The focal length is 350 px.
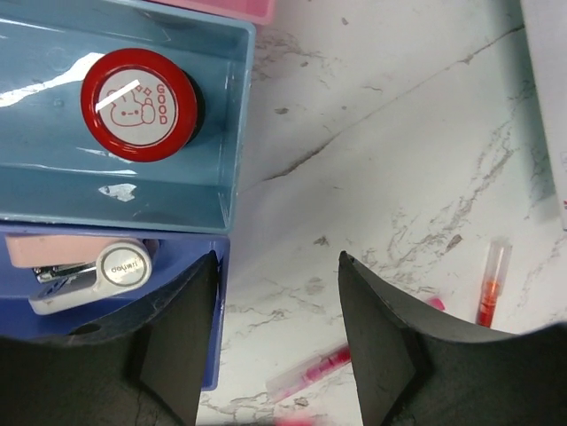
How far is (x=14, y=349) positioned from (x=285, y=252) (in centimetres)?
18.3

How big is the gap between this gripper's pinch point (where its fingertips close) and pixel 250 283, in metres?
0.077

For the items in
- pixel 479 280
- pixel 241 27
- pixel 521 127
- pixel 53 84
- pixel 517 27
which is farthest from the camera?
pixel 479 280

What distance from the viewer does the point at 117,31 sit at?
0.154 metres

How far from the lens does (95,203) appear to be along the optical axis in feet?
0.477

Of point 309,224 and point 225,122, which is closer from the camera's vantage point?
point 225,122

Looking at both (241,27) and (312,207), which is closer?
(241,27)

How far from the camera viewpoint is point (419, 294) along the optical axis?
0.831 feet

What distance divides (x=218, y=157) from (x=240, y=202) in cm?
3.1

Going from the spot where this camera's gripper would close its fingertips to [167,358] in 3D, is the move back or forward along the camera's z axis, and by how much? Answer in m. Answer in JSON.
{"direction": "back", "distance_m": 0.066}

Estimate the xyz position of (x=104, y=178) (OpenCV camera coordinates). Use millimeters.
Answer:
(-90, -18, 175)

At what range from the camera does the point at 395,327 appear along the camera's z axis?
7.6cm

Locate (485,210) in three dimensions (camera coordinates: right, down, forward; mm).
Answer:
(145, -2, 246)

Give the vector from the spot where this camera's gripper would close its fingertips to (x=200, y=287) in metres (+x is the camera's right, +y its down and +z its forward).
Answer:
(-0.025, 0.004, -0.033)

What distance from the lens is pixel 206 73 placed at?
0.570 feet

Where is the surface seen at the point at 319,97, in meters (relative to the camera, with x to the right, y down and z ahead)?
(0.021, -0.066, 0.197)

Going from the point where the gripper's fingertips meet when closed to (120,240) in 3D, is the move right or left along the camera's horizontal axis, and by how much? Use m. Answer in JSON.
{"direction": "left", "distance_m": 0.071}

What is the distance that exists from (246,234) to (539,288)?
0.246 metres

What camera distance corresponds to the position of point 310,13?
184 mm

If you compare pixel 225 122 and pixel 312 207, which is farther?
pixel 312 207

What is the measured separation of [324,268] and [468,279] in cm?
11.7

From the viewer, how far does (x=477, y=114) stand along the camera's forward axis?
222 millimetres

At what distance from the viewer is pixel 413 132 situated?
0.216 m

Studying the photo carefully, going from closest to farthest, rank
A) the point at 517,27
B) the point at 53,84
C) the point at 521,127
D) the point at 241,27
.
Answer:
the point at 241,27
the point at 53,84
the point at 517,27
the point at 521,127

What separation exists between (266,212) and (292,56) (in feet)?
0.291

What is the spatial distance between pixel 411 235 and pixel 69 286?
0.205 metres

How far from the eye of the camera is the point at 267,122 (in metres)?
0.195
